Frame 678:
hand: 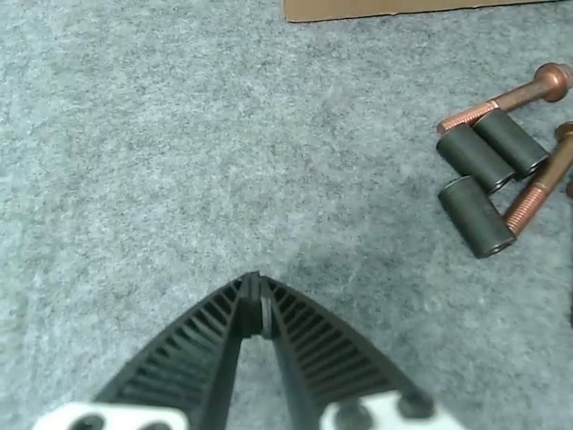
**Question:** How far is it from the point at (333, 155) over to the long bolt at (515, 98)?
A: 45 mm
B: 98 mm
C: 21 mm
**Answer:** B

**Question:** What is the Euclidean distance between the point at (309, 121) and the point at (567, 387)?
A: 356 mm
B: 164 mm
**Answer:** B

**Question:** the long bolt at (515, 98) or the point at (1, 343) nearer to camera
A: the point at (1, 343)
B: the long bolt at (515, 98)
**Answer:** A

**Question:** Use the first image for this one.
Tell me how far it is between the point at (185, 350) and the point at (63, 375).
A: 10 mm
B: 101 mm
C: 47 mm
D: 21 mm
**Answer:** B

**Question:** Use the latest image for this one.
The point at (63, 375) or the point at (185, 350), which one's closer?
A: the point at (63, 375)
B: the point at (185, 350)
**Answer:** B

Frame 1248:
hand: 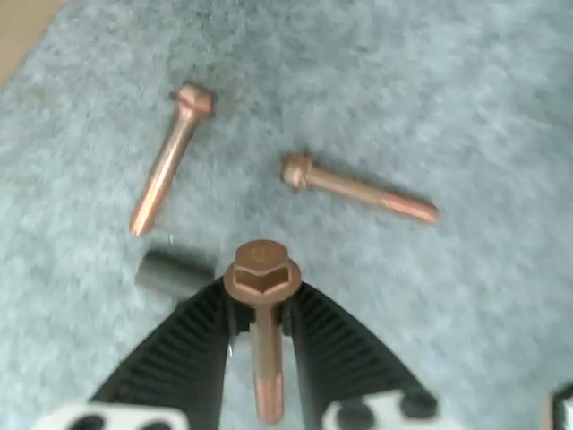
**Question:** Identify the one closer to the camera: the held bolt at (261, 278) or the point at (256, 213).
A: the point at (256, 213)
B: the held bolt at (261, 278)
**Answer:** B

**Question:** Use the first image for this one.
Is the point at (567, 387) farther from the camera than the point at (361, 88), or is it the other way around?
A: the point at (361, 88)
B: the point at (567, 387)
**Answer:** A

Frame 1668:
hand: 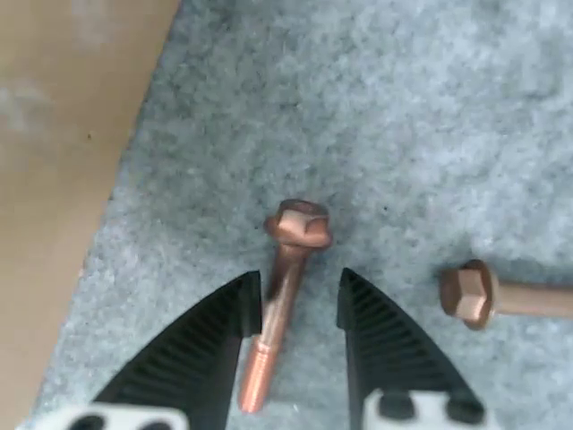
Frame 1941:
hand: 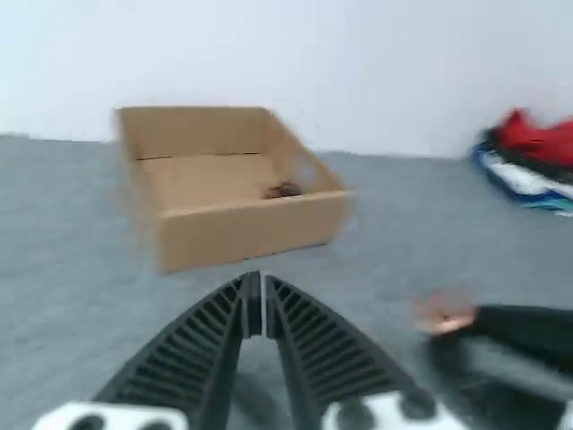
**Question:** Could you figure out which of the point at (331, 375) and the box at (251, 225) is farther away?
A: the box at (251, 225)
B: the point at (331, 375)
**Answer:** A

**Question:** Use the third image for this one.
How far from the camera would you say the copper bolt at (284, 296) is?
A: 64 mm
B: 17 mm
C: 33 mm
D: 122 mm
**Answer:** D

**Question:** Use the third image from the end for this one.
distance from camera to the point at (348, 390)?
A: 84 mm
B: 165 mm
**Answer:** A

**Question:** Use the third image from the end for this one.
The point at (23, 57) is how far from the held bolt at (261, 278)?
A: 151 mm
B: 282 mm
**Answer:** A

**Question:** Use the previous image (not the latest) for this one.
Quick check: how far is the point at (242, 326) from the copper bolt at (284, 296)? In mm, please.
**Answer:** 16 mm

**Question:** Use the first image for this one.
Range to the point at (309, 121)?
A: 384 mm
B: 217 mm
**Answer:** B

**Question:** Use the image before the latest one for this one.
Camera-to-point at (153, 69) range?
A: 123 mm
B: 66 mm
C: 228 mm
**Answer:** A

